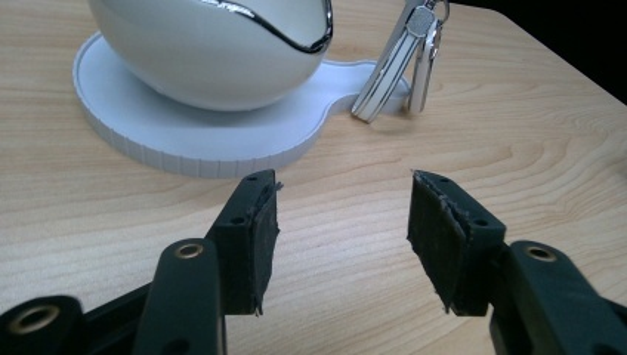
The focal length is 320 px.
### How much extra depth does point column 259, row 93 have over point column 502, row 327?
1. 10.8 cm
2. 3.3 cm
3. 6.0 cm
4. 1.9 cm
1

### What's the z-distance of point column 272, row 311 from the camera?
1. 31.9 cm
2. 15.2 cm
2

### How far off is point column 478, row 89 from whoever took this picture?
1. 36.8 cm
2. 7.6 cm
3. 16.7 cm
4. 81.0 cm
1

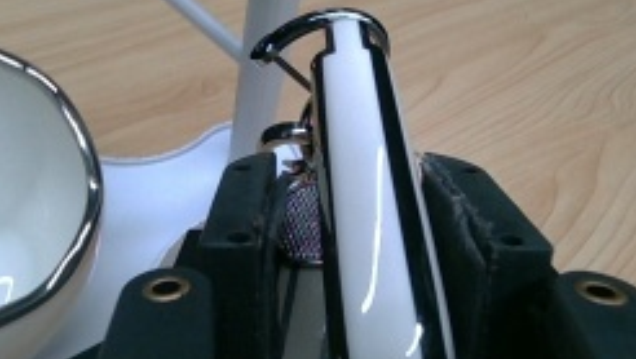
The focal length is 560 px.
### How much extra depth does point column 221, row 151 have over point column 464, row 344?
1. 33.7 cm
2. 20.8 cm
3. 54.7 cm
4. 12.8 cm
2

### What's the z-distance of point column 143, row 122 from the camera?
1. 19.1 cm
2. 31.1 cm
2

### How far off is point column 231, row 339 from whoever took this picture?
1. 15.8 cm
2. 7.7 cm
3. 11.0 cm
2

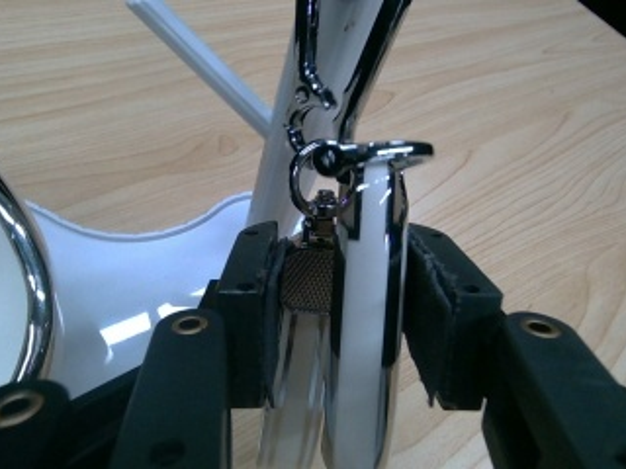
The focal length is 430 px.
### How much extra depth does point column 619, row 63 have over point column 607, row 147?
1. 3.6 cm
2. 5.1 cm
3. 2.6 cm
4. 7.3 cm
4

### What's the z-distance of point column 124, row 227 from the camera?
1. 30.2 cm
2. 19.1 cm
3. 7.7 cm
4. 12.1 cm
2

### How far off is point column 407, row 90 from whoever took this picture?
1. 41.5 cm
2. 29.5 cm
2

